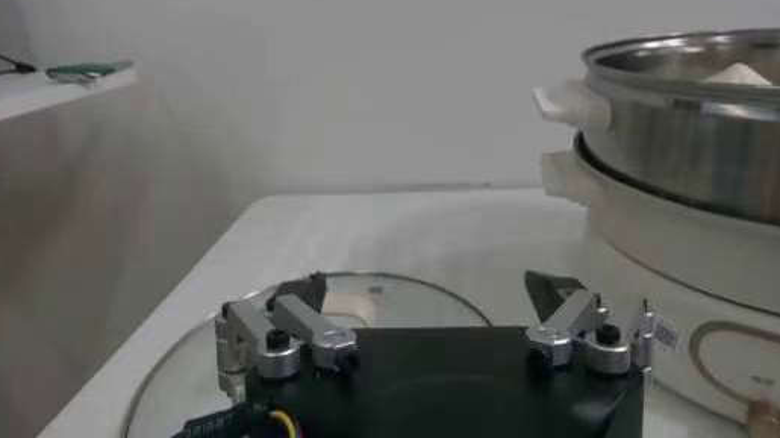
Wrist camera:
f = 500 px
Measure the width of the white handle at (570, 103) from the image. Use inches. Tell me briefly. Best guess: 1.9 in.
